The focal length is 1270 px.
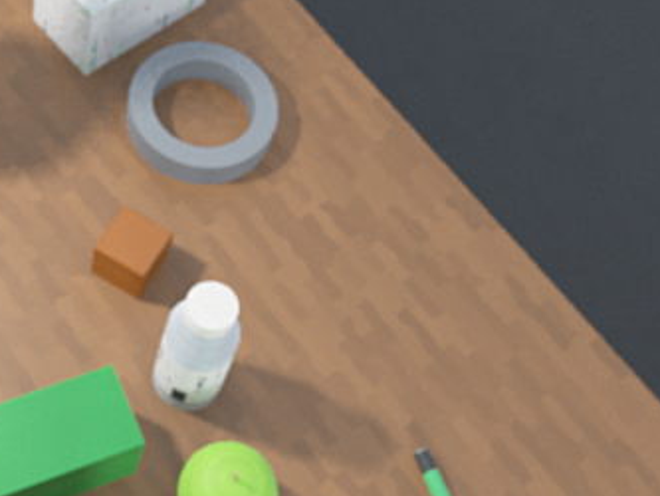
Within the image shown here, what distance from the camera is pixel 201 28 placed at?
3.179 ft

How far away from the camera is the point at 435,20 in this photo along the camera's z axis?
6.320 ft

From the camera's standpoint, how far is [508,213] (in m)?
1.796

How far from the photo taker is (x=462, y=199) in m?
0.951

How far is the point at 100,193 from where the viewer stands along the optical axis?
88.4cm

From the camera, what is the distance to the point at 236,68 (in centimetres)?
93.0

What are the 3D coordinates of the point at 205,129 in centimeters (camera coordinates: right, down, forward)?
(-9.2, -8.7, 92.8)

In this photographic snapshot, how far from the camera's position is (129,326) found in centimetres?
84.4

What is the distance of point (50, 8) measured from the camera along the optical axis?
906 mm

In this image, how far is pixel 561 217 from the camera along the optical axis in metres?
1.813
